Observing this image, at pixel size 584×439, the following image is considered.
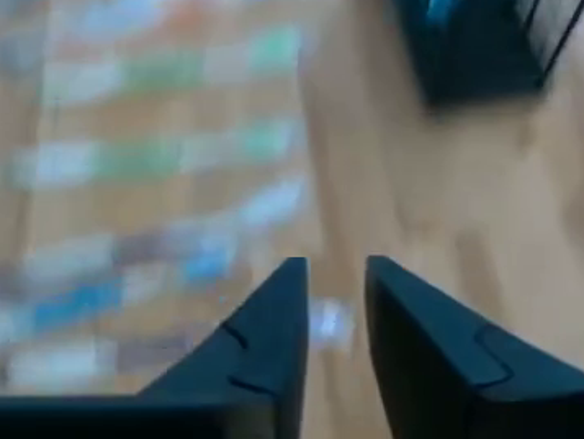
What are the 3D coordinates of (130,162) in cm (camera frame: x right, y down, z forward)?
(-9.9, -3.5, 32.4)

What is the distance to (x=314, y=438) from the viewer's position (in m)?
0.267

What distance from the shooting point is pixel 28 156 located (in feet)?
1.095

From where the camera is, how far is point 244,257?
298 mm

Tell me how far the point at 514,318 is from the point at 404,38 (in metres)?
0.181

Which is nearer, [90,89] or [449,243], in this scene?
[449,243]

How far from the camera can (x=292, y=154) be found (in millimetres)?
315

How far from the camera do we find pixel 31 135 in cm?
33.8

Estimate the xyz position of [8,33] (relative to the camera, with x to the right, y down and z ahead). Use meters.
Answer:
(-0.199, -0.131, 0.367)

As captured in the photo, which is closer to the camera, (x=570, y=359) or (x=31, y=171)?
(x=570, y=359)

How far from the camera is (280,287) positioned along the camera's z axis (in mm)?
89

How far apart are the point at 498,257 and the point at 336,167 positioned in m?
0.102

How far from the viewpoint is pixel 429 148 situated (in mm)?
308

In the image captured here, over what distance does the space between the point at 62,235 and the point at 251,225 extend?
4.41 inches

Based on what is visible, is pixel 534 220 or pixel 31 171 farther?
pixel 31 171

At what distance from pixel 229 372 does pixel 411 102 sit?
0.282m

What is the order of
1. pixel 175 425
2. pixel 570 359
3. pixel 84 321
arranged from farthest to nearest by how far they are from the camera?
pixel 84 321 → pixel 570 359 → pixel 175 425

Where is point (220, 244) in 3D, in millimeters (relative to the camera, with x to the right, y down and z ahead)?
(-40, 14, 302)

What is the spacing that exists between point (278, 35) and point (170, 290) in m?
0.176

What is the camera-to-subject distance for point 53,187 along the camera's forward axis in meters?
0.324

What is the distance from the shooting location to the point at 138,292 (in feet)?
0.980

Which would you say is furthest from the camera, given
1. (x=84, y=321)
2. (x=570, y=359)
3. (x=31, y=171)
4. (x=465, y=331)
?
(x=31, y=171)

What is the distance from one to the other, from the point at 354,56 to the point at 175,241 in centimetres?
15.9
